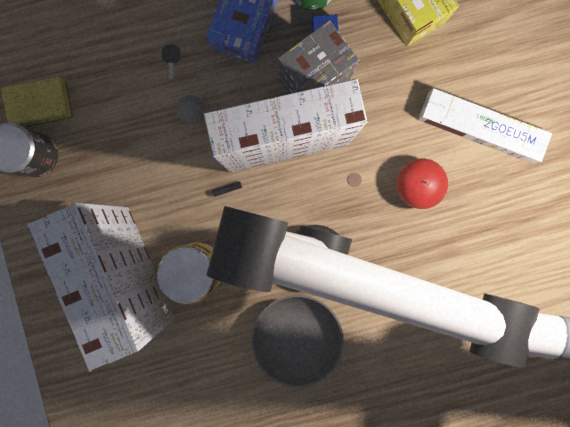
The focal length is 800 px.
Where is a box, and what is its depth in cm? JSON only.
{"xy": [101, 279], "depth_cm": 88.1}
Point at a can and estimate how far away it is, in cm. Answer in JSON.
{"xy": [26, 151], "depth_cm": 105.7}
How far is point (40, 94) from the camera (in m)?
1.14
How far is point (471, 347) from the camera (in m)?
1.00
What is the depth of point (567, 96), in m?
1.18
